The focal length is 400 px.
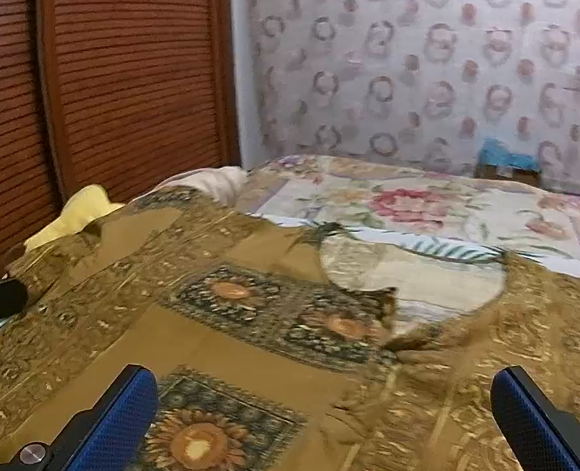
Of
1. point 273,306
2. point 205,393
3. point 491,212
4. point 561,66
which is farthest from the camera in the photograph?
point 561,66

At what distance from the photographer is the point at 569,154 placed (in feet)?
5.615

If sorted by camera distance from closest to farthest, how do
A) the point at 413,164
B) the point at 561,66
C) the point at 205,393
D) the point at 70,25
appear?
the point at 205,393
the point at 70,25
the point at 561,66
the point at 413,164

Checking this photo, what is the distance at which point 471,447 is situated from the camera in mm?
179

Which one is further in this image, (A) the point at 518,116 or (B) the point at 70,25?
(A) the point at 518,116

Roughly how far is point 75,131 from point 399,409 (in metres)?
0.960

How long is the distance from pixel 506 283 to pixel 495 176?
5.443ft

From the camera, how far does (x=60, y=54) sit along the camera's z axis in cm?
76.4

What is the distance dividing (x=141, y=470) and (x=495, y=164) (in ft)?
6.648

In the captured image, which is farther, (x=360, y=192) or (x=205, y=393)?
(x=360, y=192)

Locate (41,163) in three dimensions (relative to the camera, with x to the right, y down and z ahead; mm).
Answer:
(-603, -180, 817)

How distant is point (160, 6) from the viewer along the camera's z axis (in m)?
1.032

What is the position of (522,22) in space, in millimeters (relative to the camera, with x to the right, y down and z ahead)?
(1168, -1136, 1584)

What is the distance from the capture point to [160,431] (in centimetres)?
21.0

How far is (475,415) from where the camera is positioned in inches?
7.88

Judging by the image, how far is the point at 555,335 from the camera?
0.251m

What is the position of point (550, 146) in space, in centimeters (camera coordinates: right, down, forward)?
(137.0, -49.7, 175.6)

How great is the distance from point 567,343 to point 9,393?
0.427 m

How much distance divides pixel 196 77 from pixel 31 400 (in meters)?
1.245

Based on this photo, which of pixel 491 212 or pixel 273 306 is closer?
pixel 273 306

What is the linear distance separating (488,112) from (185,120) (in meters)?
1.541

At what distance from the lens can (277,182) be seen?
1.395 meters

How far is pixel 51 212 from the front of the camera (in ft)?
2.842
